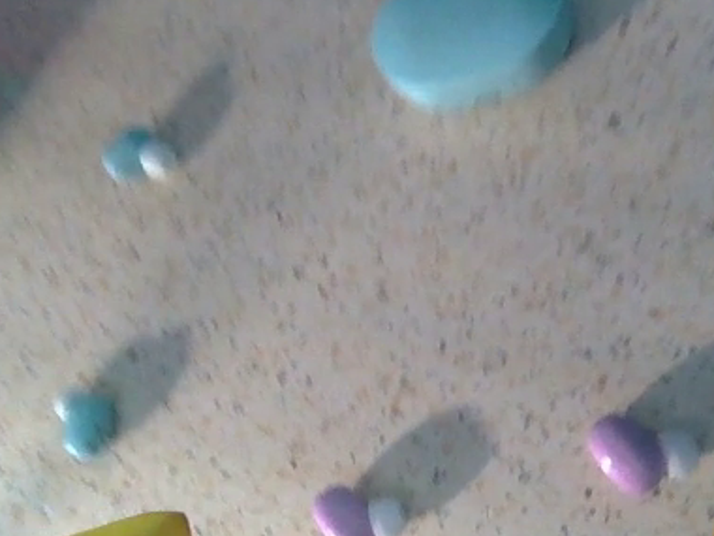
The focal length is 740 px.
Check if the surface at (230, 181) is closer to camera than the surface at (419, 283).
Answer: Nope
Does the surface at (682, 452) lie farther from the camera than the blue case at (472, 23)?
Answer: Nope
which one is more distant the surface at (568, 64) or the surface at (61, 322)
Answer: The surface at (61, 322)
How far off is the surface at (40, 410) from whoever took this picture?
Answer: Roughly 11.2 inches
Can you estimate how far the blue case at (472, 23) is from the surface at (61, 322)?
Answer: Roughly 7.4 inches
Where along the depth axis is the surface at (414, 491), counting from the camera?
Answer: Roughly 8.4 inches
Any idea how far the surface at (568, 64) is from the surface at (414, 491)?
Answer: Roughly 5.4 inches
